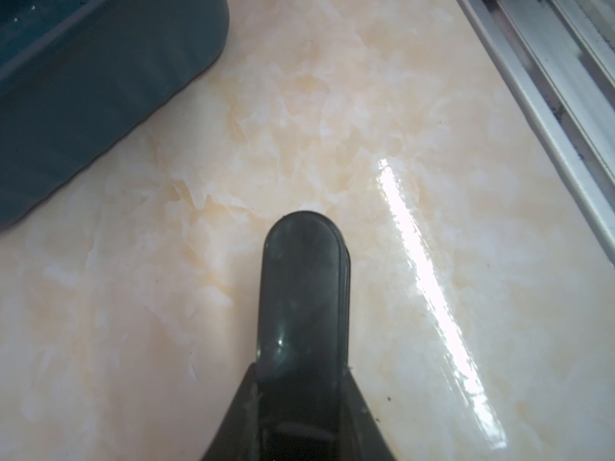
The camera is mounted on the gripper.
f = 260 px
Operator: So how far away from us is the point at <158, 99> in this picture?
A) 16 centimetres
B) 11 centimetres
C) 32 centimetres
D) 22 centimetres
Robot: A
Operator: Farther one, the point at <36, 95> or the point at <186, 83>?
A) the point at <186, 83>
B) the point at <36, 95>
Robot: A
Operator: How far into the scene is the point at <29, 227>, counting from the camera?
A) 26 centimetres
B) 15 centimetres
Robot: B
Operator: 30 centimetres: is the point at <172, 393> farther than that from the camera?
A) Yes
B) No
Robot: B
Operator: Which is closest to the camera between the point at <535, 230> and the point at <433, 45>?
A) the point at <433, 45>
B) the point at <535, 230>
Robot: B
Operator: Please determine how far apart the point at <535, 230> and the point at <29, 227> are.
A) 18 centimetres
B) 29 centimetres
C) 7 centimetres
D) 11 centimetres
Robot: B
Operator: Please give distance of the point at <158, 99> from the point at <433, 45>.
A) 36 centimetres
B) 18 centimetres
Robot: B
